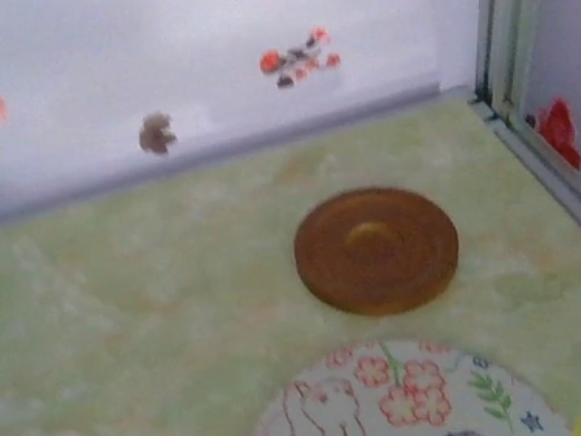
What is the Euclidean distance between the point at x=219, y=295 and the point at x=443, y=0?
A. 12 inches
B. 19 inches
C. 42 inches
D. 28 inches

A

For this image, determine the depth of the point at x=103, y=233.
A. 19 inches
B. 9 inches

A

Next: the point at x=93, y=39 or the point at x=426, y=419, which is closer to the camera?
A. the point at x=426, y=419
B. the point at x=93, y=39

A

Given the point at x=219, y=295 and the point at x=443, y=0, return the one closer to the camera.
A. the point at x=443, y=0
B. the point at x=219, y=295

B

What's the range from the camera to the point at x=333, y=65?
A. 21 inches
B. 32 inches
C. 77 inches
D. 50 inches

A

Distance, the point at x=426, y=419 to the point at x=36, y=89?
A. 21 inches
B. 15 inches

B

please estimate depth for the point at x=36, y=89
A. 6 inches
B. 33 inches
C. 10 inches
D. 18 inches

D

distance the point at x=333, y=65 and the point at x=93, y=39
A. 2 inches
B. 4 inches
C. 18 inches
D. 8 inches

D

